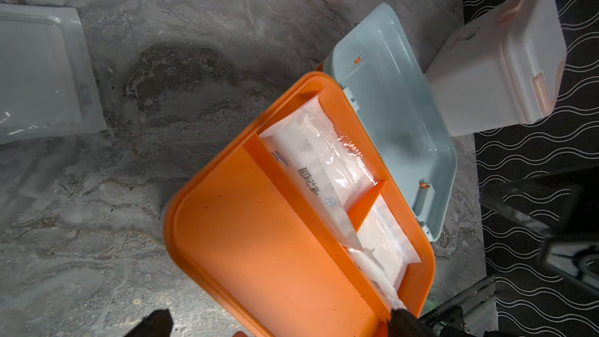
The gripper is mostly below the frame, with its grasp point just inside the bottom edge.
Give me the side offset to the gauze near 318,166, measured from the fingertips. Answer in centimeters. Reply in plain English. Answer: My estimate is 2.4 cm right.
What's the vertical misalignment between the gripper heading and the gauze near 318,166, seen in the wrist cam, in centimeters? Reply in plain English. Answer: Go 3.4 cm up.
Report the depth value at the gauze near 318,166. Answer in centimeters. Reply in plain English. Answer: The depth is 15.3 cm.
